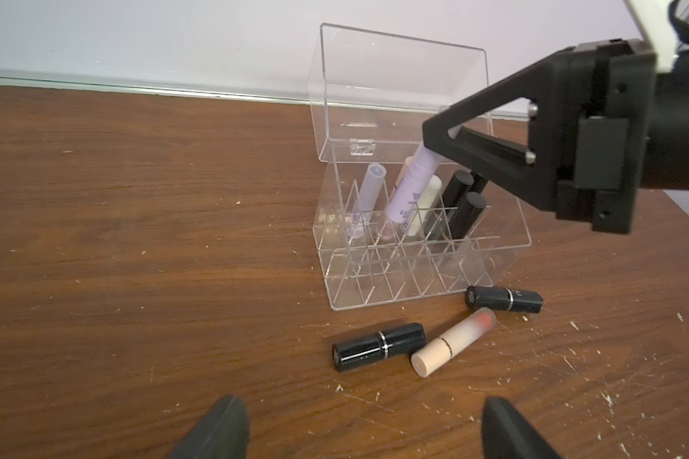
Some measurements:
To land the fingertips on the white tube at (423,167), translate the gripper 2 inches to the right, 0 inches up and 6 inches forward.
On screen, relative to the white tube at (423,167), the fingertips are lower.
